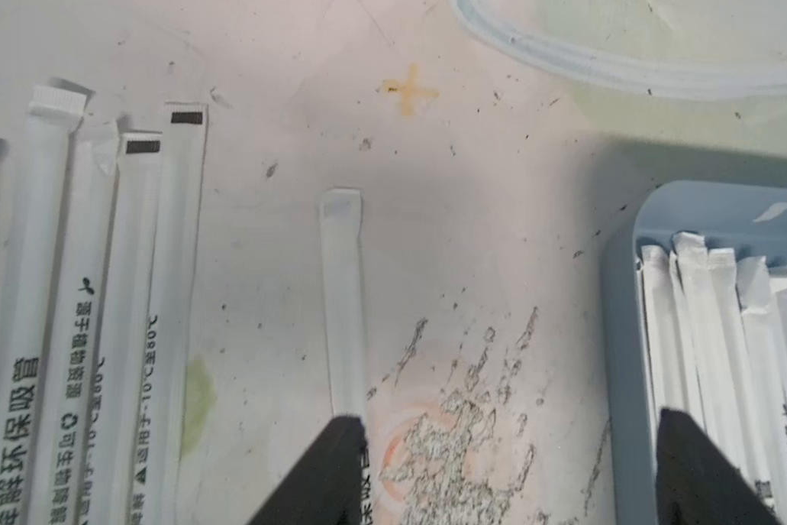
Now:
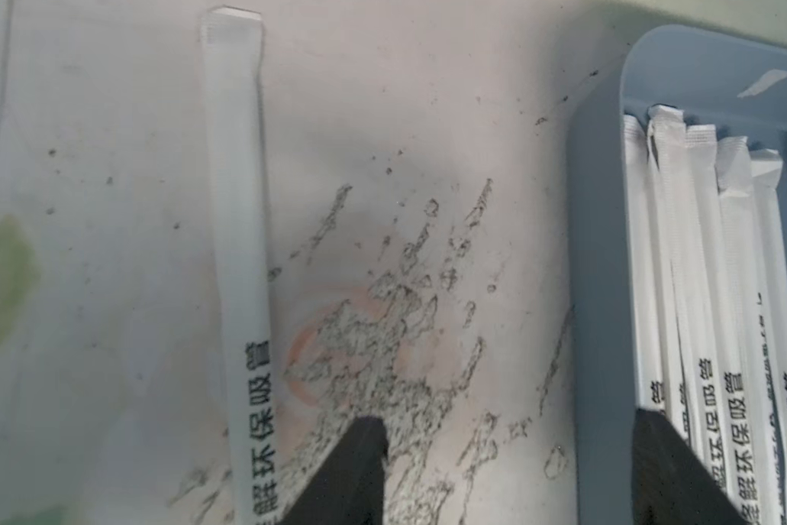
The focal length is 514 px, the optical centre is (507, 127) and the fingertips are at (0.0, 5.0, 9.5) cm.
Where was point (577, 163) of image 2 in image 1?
[609, 289]
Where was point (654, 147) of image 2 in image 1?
[678, 271]
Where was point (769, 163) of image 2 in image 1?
out of view
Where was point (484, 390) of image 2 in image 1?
[536, 492]
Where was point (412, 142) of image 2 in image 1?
[473, 280]
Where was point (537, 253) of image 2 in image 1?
[577, 370]
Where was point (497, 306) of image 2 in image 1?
[545, 418]
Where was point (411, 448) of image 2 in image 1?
out of view
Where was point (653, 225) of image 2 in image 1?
[678, 342]
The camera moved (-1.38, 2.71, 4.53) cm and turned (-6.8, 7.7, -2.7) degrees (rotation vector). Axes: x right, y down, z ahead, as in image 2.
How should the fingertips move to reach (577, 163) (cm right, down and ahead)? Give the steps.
Match in image 1: (609, 289)
Lens distortion: small, but non-square pixels can throw off triangulation
Estimated depth ≈ 17.1 cm
Right of the camera = (x - centre x) * depth / focal length = (577 - 507) * 17.1 / 514 = 2.3 cm
Down from the camera = (y - centre y) * depth / focal length = (163 - 127) * 17.1 / 514 = 1.2 cm
From the fingertips = (right, down, depth) - fingertips = (2.3, 1.2, 17.1) - (0.0, 5.0, 9.5) = (2.3, -3.8, 7.6) cm
Between the fingers? no
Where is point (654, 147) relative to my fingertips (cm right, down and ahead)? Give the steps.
Match in image 1: (678, 271)
Lens distortion: small, but non-square pixels can throw off triangulation
Estimated depth ≈ 18.9 cm
Right of the camera = (x - centre x) * depth / focal length = (654 - 507) * 18.9 / 514 = 5.4 cm
Down from the camera = (y - centre y) * depth / focal length = (147 - 127) * 18.9 / 514 = 0.7 cm
From the fingertips = (right, down, depth) - fingertips = (5.4, 0.7, 18.9) - (0.0, 5.0, 9.5) = (5.4, -4.3, 9.4) cm
Between the fingers? no
